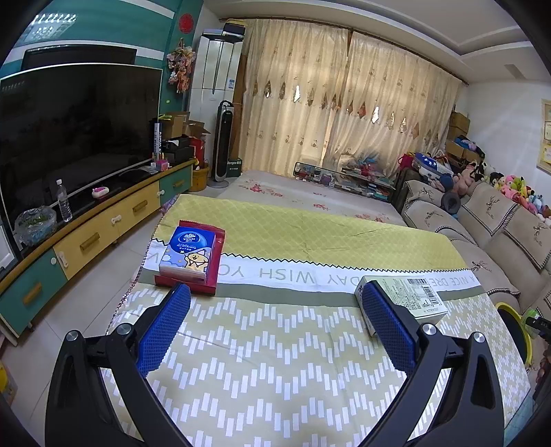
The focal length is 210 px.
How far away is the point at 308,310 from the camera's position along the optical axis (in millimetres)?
219

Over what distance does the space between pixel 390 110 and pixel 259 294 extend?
2901 millimetres

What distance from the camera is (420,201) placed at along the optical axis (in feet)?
5.567

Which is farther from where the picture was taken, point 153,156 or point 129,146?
point 153,156

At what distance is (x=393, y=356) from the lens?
66mm

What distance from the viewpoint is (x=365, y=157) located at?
253.5 centimetres

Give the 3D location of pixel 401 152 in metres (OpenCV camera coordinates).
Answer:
(1.730, -1.016, 2.346)

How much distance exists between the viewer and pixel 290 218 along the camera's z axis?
0.344 meters

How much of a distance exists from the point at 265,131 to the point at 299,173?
743 mm

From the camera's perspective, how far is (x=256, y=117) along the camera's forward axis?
8.188 ft

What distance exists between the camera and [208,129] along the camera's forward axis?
7.004 ft

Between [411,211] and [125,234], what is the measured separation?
255.1cm

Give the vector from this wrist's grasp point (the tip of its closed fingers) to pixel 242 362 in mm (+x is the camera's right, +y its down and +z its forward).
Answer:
(-26, 84, 26)

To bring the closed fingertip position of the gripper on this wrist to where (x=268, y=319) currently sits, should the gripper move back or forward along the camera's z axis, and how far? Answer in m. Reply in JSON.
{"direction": "forward", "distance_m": 0.072}

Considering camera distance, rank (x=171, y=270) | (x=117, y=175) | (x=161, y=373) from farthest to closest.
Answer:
(x=117, y=175)
(x=171, y=270)
(x=161, y=373)

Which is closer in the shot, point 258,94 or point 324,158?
point 258,94

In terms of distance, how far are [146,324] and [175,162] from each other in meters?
1.929

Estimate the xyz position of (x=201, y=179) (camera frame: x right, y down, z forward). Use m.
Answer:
(-0.764, -0.514, 2.131)

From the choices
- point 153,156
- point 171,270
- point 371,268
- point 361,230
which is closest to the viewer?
point 171,270

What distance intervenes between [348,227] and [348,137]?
2595 millimetres

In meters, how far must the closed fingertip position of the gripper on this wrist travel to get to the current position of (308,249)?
0.183

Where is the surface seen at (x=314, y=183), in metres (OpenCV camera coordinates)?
(0.488, -0.522, 2.445)

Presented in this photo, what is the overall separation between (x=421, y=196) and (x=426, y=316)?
2.061m

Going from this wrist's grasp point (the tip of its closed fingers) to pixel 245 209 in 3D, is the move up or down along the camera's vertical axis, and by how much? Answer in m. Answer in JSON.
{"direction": "up", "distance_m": 0.064}

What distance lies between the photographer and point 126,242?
1.299 meters

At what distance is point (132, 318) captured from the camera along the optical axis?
0.158 meters

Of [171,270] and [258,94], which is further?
[258,94]
